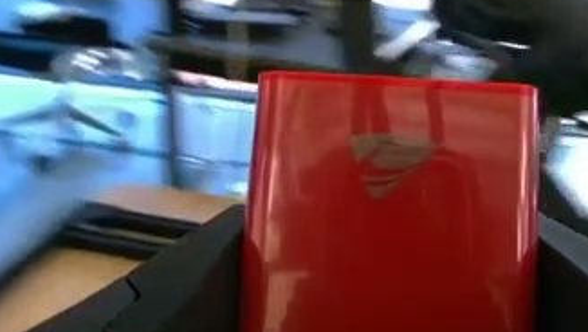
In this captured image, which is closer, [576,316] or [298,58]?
[576,316]

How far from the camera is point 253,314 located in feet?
0.291

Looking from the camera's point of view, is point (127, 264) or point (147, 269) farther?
point (127, 264)

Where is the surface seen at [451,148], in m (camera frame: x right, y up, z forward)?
(0.024, 0.003, 0.087)

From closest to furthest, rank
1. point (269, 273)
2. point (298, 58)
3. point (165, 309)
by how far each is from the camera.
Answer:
point (165, 309), point (269, 273), point (298, 58)

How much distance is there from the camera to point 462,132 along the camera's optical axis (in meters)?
0.087

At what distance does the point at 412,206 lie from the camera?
0.286 ft

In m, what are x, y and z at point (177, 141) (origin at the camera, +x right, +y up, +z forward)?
(-0.484, 0.105, 2.473)

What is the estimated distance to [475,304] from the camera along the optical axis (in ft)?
0.277

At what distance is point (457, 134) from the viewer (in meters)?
0.088

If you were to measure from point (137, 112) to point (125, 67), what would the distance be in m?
0.334

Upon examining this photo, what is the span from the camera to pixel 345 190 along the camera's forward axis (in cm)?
8.9

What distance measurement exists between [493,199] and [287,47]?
3.377 ft

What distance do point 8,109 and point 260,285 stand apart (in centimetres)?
370.8

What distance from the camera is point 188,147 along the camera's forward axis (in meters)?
2.546

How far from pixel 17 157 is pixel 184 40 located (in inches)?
83.81

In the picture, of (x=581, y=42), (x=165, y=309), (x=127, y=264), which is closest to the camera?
(x=165, y=309)

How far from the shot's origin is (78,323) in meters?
0.065

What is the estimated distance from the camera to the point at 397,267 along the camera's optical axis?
0.284 ft

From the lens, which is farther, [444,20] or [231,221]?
[444,20]

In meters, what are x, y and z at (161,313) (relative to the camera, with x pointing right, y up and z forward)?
(-0.015, -0.016, 0.068)

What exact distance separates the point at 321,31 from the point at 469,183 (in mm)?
1150
